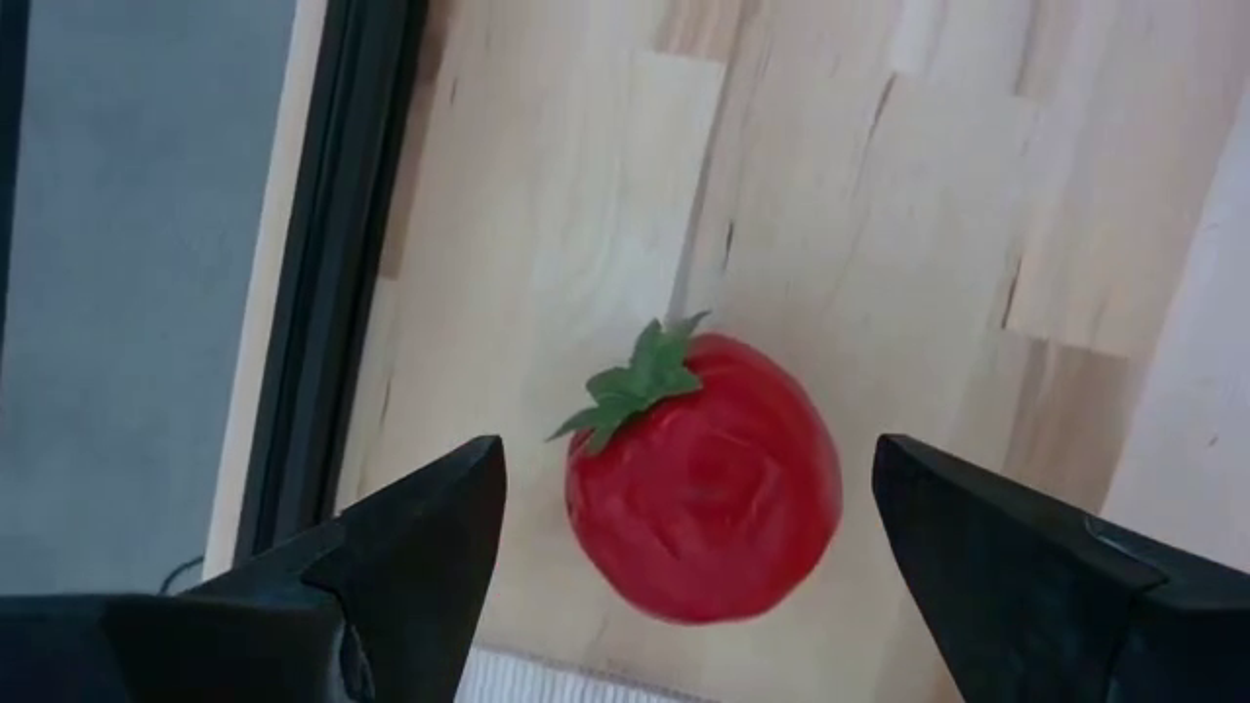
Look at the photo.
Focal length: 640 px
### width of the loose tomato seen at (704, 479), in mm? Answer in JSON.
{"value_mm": 62}

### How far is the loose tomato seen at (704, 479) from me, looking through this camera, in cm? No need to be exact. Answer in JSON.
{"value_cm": 13}

